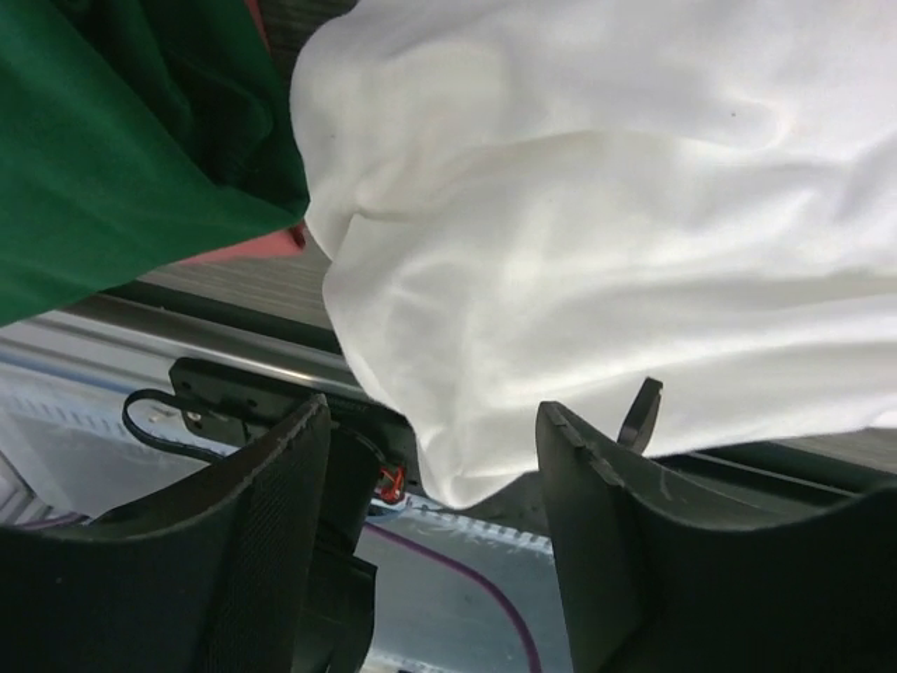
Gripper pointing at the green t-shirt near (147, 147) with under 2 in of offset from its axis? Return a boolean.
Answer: False
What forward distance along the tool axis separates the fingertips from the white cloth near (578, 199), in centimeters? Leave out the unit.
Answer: 5.3
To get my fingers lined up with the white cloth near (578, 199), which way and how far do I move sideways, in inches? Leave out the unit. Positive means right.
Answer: +1.6
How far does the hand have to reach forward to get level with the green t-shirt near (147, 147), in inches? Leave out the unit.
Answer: 1.3
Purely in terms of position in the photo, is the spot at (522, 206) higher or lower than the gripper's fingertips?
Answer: Higher
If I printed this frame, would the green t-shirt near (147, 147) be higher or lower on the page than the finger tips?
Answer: Higher
